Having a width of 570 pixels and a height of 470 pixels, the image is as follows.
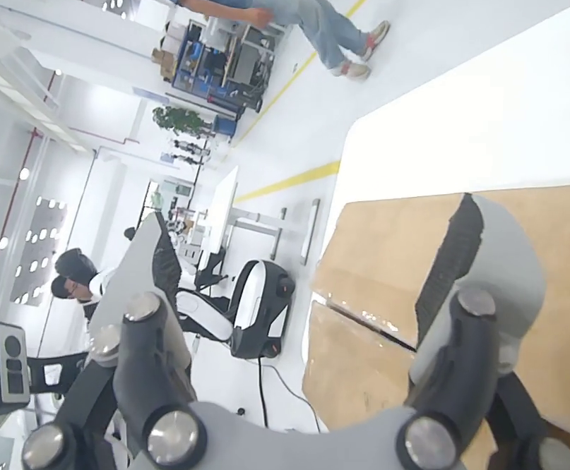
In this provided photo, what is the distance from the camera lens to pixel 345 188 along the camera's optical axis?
0.788 m

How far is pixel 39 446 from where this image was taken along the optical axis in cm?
6.8

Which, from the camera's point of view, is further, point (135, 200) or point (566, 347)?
point (135, 200)

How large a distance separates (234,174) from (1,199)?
6263 millimetres

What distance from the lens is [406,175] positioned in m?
0.574

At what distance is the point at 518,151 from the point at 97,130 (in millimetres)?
8013

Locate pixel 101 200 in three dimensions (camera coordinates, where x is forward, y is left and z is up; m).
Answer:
(7.146, 3.834, 0.701)

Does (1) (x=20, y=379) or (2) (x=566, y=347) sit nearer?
(2) (x=566, y=347)

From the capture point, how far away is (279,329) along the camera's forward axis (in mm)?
2407

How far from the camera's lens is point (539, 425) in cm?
7.5

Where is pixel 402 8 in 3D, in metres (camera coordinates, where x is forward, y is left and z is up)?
(1.890, -0.705, 1.381)

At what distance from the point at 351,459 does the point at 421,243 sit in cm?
23.8

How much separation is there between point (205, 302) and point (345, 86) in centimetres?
186.3

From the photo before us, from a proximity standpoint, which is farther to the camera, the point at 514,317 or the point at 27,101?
the point at 27,101

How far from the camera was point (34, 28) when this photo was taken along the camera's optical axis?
4.519m

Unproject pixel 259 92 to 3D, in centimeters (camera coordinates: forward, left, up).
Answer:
(535.8, 46.2, 230.4)

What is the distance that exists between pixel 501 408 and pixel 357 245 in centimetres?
29.0

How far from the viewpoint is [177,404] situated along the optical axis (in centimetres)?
6.6

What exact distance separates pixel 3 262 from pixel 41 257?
0.620 meters

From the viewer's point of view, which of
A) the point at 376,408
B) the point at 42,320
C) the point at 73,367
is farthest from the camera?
the point at 42,320

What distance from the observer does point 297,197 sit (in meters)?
2.807

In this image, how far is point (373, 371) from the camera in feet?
0.968

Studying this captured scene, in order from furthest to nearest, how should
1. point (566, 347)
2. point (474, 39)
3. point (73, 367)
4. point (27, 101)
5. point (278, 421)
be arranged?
point (27, 101), point (278, 421), point (474, 39), point (73, 367), point (566, 347)
